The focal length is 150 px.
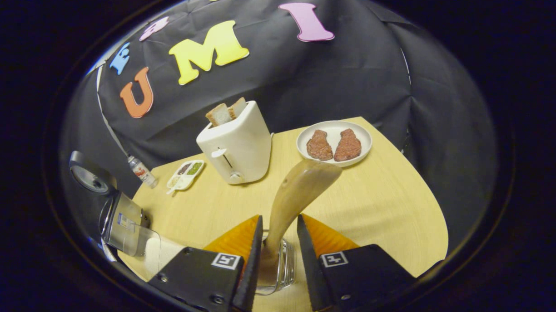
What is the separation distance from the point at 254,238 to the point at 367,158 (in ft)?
1.067

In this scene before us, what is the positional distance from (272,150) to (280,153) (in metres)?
0.035

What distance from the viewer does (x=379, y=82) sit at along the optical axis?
505 mm

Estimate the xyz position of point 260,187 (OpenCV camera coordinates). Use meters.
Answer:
(-0.041, 0.084, 0.338)

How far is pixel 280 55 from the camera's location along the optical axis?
0.468 metres

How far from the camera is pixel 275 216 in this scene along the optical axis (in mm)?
109

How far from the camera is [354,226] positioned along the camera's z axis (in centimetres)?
19.6

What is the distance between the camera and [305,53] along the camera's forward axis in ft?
1.519

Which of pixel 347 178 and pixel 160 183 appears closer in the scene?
pixel 347 178

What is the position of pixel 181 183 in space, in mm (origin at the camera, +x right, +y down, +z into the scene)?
(-335, 109, 427)

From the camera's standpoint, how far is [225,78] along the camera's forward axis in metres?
0.519

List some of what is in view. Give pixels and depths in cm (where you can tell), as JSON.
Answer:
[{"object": "rice cooker", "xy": [121, 217]}, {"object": "small bottle", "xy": [141, 171]}, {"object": "white toaster", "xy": [236, 143], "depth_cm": 28.7}, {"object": "wooden spoon", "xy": [298, 193], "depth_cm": 9.4}, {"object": "wooden table", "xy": [384, 197], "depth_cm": 21.6}, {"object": "clear chopstick holder", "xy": [288, 265]}]

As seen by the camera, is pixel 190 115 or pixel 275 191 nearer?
pixel 275 191

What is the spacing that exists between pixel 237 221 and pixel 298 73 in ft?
2.051

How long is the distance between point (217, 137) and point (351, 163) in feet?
0.968

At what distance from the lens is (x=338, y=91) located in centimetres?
56.7

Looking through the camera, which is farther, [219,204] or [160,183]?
[160,183]

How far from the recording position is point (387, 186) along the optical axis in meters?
0.232
